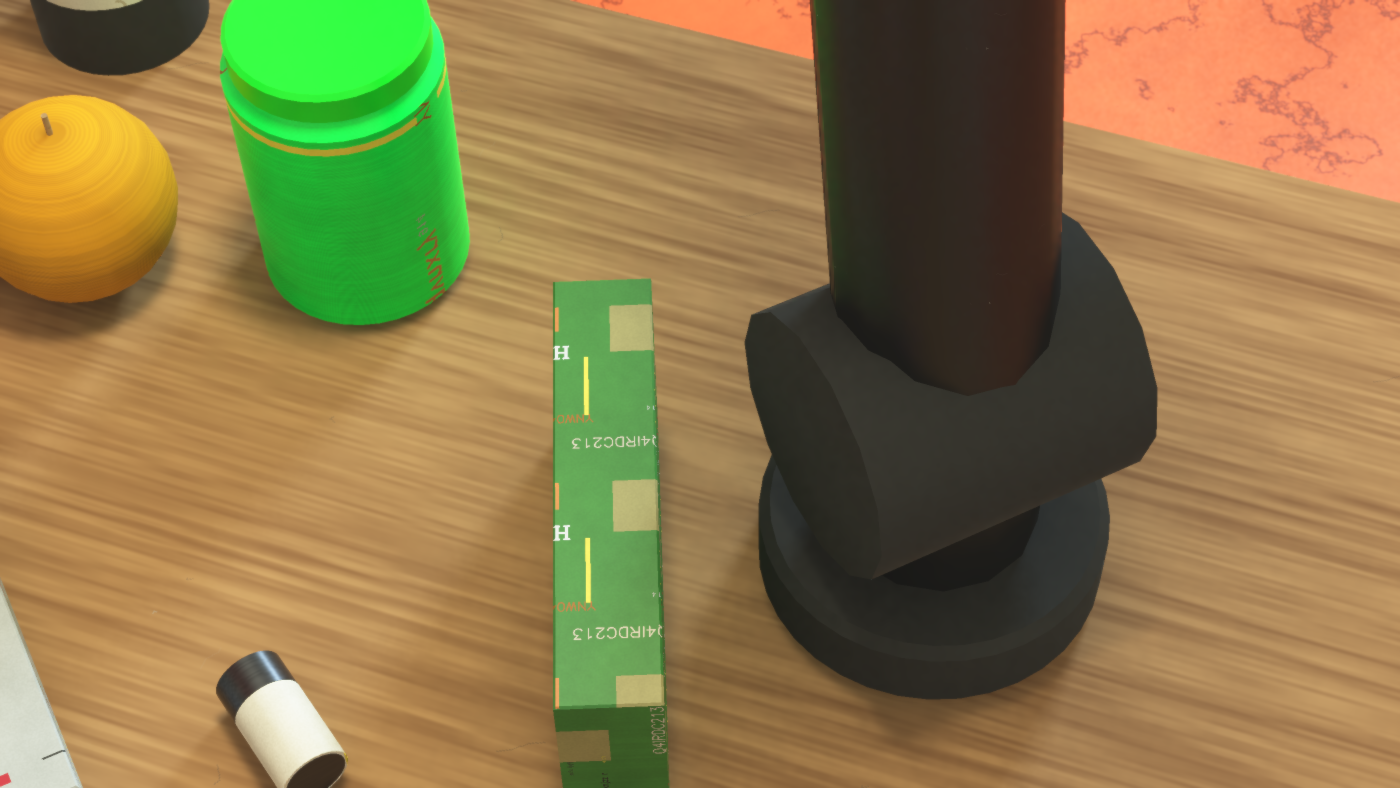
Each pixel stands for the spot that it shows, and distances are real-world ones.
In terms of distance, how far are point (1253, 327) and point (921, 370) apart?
25.5 centimetres

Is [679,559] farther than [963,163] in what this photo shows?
Yes

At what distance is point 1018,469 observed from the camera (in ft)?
2.65

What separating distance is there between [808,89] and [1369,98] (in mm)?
1026

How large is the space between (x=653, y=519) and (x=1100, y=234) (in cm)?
28.4

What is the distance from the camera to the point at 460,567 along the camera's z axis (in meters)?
0.93

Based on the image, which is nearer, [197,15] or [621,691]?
[621,691]

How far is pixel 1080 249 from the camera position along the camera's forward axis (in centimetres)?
81.6

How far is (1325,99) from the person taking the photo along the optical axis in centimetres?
196.7

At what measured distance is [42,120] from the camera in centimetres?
94.9

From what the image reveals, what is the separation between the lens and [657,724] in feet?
2.62

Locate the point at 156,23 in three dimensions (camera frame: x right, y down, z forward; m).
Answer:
(-0.236, -0.161, 1.066)

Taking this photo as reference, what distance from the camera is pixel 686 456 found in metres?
0.95

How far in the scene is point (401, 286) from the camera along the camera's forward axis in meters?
0.98

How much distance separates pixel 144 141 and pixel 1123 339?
1.327 ft

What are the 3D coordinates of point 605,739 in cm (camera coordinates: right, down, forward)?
(-3.1, 11.3, 80.6)

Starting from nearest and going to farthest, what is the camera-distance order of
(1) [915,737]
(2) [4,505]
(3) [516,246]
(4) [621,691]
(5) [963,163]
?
(5) [963,163]
(4) [621,691]
(1) [915,737]
(2) [4,505]
(3) [516,246]
